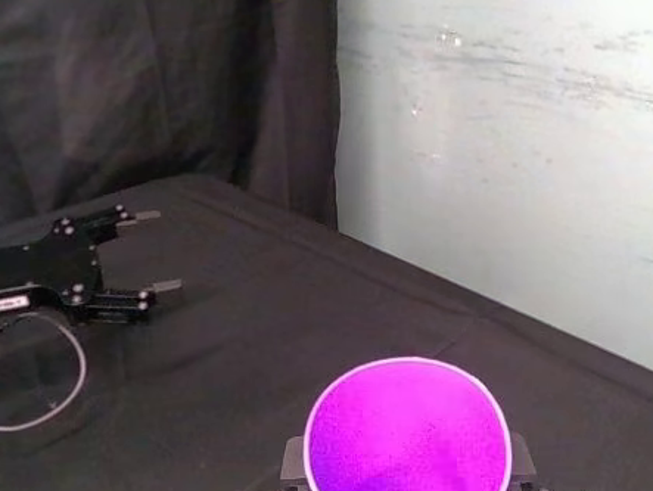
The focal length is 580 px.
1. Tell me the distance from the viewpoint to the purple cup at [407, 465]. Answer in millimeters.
I'd estimate 190 millimeters.
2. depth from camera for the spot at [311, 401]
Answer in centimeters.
Close to 44.8 centimeters.
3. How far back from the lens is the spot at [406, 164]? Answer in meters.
It's about 0.965 meters away.
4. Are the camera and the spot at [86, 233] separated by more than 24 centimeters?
yes
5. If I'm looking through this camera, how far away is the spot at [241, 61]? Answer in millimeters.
Roughly 855 millimeters from the viewpoint.
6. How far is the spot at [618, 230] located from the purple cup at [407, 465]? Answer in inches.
About 24.2 inches apart.
